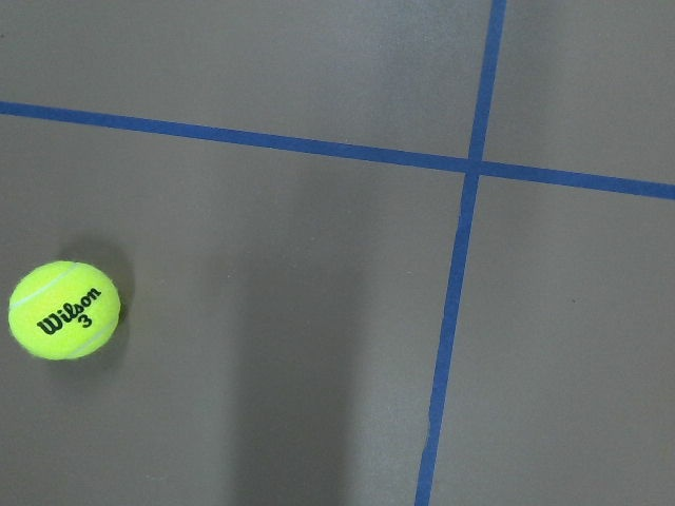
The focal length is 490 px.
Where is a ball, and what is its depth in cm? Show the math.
Location: (64, 306)
Edges: (64, 261), (64, 358)
Span in pixels = 358 − 261 = 97 px
True span ≈ 6.5 cm
Distance from the camera = focal length × true span / span in pixels = 490 × 6.5 / 97 = 32.8 cm
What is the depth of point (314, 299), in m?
0.360
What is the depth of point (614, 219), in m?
0.339
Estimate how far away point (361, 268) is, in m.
0.357
